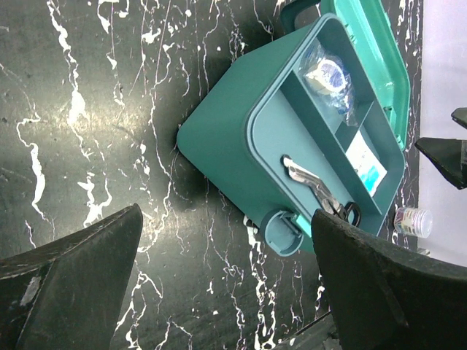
If a caption for this image read 'the latch located at (x=281, y=232) is on the right, the blue-and-white packet located at (x=365, y=164) is on the left', would the caption contain an error? -> Yes.
Would a line sliding down from the top of the photo reach the bagged roll located at (x=328, y=76) before the blue-and-white packet located at (x=365, y=164)? -> Yes.
From the camera's viewpoint, would 'go right of the blue-and-white packet located at (x=365, y=164)' be a good hint for finding the latch located at (x=281, y=232)? -> No.
